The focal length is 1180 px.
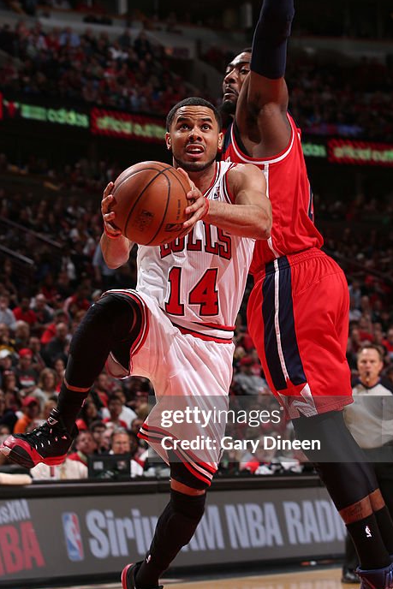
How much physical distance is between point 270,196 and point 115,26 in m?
31.0

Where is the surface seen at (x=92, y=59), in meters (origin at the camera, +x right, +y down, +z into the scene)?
(-2.81, -6.32, 31.78)

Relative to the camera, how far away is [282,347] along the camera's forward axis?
510 cm

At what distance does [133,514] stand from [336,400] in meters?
7.24

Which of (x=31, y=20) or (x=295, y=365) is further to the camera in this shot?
(x=31, y=20)

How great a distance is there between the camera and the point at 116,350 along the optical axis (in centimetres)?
521

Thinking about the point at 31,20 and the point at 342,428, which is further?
the point at 31,20

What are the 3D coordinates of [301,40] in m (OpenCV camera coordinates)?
(3.53, -8.51, 39.51)

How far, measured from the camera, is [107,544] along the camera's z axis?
11715mm

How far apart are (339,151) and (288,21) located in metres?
30.9

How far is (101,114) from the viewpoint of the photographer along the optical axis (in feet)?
99.5

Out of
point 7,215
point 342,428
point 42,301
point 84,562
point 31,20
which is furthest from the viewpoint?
point 31,20

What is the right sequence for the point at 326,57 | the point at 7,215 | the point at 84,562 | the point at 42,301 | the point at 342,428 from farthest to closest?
the point at 326,57
the point at 7,215
the point at 42,301
the point at 84,562
the point at 342,428

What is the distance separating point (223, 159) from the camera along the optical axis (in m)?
5.46

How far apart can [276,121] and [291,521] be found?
8.83 metres

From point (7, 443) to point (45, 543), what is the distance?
6.44m

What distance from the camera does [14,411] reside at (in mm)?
13285

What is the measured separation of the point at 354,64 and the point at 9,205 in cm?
1814

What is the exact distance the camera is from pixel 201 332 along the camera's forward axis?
17.6ft

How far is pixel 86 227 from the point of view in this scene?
24.8 meters

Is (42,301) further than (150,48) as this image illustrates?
No

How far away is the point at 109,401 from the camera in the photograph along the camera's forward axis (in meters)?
14.6

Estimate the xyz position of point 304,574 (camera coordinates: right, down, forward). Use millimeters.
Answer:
(1126, 2926, 12355)
